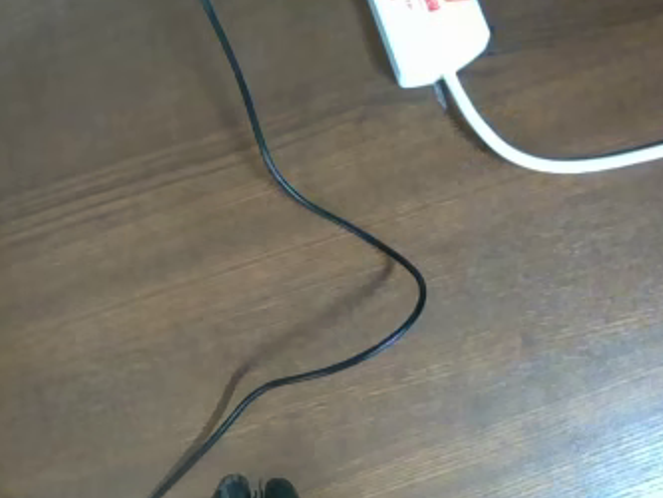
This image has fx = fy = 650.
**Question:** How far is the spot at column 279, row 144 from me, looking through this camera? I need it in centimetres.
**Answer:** Somewhere near 46.3 cm.

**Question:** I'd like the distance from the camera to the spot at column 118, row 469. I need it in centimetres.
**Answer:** Close to 42.1 cm.

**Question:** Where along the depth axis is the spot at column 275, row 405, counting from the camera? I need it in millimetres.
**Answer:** Its depth is about 426 mm.

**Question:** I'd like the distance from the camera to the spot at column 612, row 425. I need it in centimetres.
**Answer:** Close to 41.8 cm.

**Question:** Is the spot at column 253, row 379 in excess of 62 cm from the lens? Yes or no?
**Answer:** no

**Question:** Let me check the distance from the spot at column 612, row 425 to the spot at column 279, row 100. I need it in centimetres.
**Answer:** About 30.7 cm.

